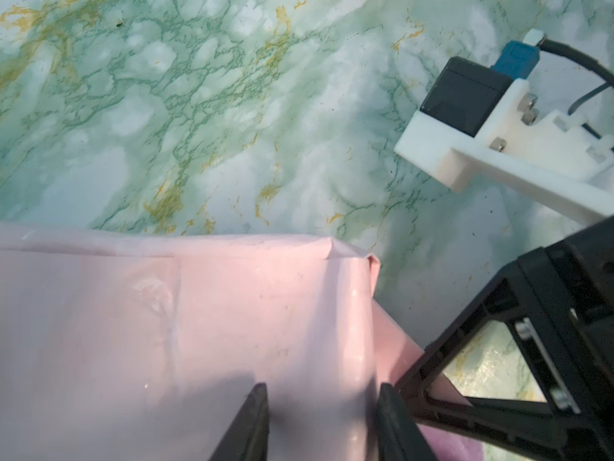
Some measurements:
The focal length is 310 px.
Of the spot at pixel 68,153 and the spot at pixel 107,351, the more distant from the viewpoint is the spot at pixel 68,153.
The range from the camera to the spot at pixel 279,34 is 0.205 m.
Seen from the camera, the spot at pixel 293,376 lies at a depth of 0.093 m.
